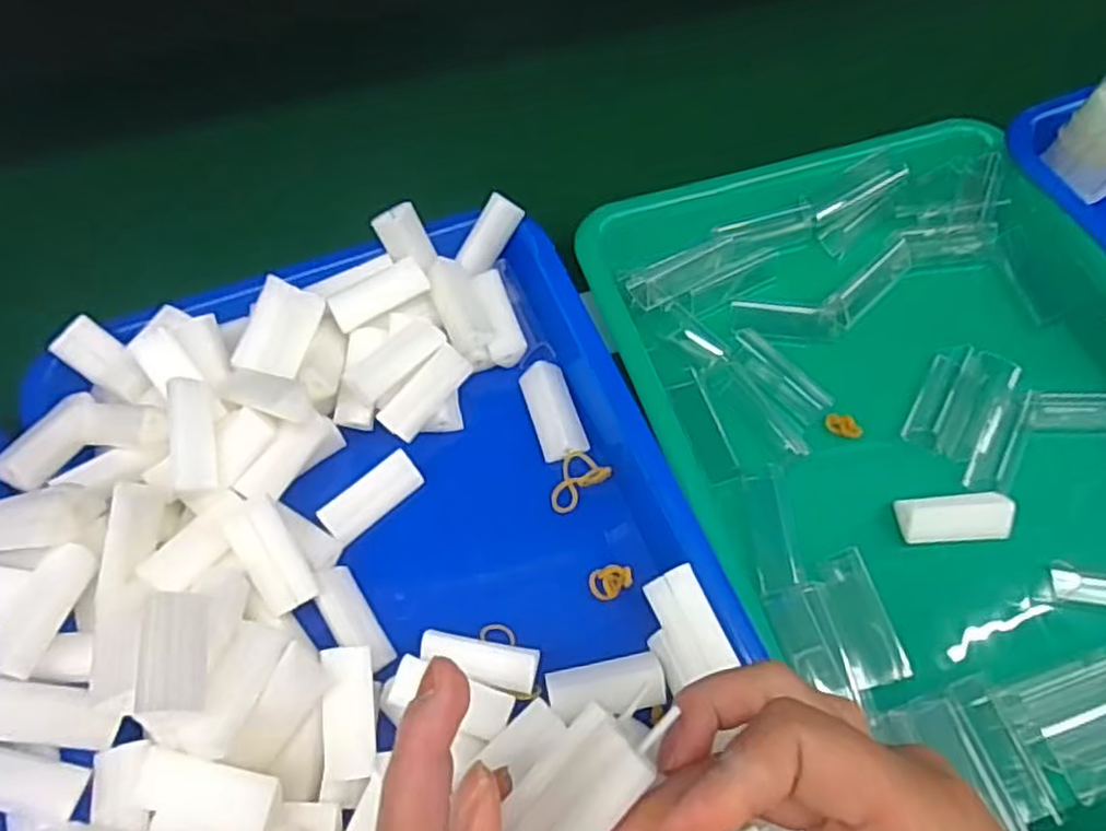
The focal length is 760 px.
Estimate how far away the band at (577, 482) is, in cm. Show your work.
Opposite edges: (555, 512), (608, 465)
Real size ≈ 3.2 cm
Size in pixels = √((608 − 555)² + (512 − 465)²) = 71 px
Distance = focal length × real size ÷ size in pixels = 760 × 3.2 ÷ 71 = 34.3 cm
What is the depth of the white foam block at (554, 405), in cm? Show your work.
Opposite edges: (536, 361), (567, 456)
Real size ≈ 4.7 cm
Size in pixels = √((567 − 536)² + (456 − 361)²) = 100 px
Distance = focal length × real size ÷ size in pixels = 760 × 4.7 ÷ 100 = 35.7 cm
